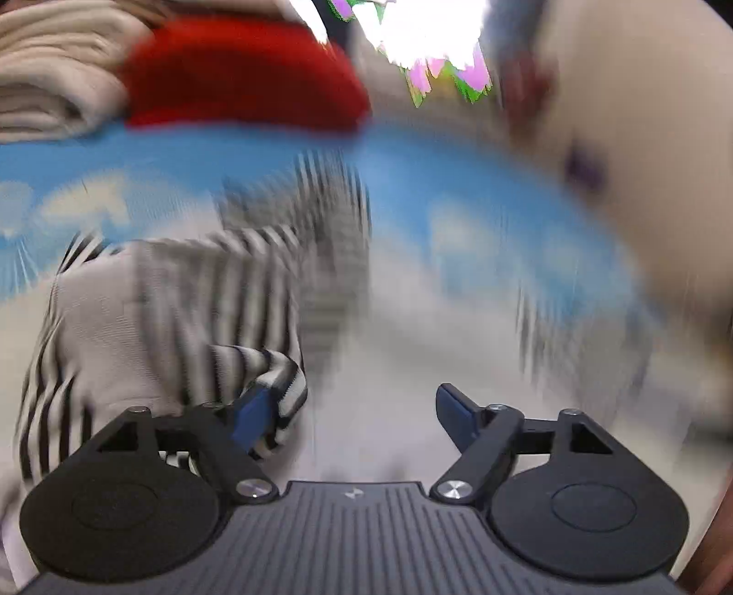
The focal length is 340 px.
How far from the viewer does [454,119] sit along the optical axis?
1276 mm

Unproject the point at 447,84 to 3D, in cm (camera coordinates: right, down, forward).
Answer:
(34.0, -88.7, 121.4)

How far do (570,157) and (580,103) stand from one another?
0.908 feet

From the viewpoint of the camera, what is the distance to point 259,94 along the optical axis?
625 mm

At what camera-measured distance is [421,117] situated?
4.037ft

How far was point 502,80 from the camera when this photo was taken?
132.1 centimetres

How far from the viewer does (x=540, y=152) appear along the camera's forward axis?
139.5 centimetres

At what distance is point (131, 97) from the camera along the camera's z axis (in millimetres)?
522

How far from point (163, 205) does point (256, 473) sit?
0.43 meters

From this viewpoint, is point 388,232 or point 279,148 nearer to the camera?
point 388,232

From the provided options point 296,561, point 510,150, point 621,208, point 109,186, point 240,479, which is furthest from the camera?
point 510,150

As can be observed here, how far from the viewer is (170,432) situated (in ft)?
0.26

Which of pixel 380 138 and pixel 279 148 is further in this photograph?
pixel 380 138

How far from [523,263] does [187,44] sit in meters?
0.76

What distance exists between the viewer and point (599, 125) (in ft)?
3.67

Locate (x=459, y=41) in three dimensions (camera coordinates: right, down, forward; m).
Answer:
(0.564, -1.539, 1.606)

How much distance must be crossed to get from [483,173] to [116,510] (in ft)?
3.33

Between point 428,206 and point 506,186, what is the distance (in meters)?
0.41

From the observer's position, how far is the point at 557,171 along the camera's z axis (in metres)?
1.33

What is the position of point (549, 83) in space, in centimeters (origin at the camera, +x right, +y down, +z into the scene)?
(85.5, -100.2, 121.3)

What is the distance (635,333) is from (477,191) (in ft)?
1.51

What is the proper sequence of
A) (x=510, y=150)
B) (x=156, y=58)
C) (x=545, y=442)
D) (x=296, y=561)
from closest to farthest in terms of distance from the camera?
1. (x=296, y=561)
2. (x=545, y=442)
3. (x=156, y=58)
4. (x=510, y=150)

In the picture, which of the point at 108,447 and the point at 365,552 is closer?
the point at 365,552
